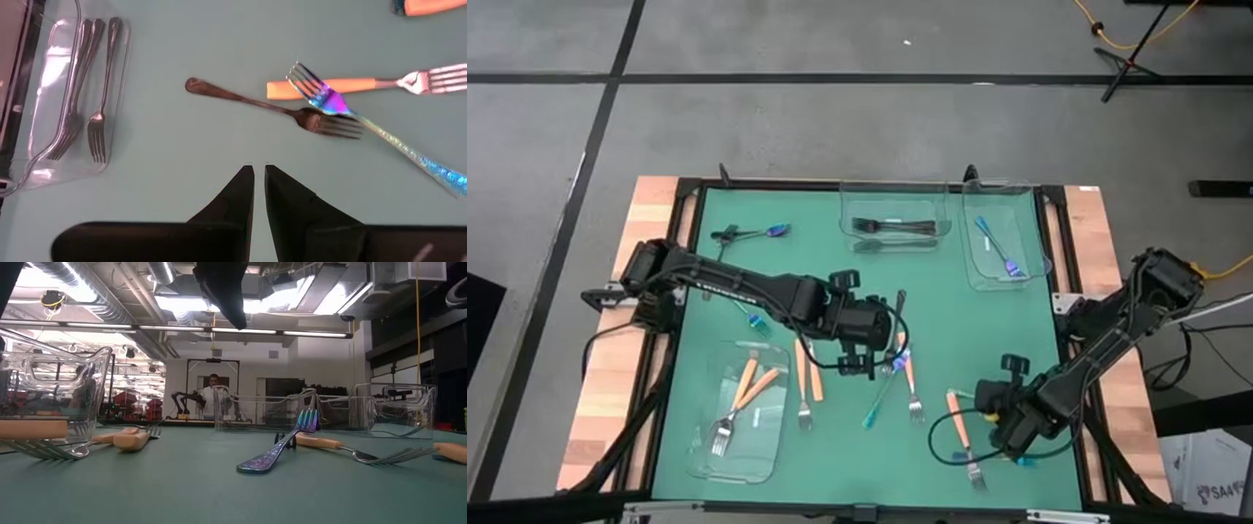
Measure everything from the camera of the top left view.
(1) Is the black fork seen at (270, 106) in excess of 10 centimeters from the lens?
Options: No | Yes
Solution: Yes
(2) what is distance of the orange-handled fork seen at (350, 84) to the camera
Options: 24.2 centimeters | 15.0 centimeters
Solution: 24.2 centimeters
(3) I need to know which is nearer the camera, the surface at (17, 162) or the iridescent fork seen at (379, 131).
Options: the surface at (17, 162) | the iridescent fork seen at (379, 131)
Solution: the iridescent fork seen at (379, 131)
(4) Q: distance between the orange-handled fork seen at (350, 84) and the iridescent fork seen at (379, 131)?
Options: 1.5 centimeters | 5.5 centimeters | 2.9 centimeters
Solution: 5.5 centimeters
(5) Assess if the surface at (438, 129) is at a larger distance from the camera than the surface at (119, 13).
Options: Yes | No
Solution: No
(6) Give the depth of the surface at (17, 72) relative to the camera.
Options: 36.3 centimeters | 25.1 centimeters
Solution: 36.3 centimeters
